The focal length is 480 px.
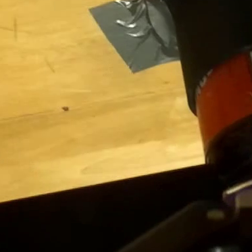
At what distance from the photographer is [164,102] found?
376 mm

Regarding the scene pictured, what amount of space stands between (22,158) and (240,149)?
0.27 metres

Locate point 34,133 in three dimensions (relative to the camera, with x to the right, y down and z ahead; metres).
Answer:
(-0.071, 0.006, 0.401)

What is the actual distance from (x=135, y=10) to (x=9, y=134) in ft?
0.54

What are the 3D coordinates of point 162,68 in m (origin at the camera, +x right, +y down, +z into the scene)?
(0.026, -0.040, 0.338)

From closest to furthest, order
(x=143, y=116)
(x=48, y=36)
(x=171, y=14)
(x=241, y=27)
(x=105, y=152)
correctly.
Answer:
1. (x=241, y=27)
2. (x=171, y=14)
3. (x=48, y=36)
4. (x=143, y=116)
5. (x=105, y=152)

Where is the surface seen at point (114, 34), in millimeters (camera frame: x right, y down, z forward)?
(-7, -56, 302)

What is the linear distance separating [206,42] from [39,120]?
18.9 centimetres

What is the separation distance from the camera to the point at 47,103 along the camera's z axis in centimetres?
36.5

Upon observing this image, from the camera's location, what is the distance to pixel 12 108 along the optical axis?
0.37m

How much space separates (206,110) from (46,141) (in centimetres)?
21.6

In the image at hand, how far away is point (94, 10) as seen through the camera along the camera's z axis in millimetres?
283

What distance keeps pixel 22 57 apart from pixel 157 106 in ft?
0.37

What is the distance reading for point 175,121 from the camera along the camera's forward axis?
405mm

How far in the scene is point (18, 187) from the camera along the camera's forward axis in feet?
1.59

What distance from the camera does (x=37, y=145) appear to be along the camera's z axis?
0.42 metres

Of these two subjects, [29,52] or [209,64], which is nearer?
[209,64]

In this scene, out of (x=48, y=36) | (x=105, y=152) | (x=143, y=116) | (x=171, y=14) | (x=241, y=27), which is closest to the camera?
(x=241, y=27)

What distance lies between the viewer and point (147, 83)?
35.3 centimetres

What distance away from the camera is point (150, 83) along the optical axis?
35.1 centimetres

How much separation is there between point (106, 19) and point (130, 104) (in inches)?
3.82
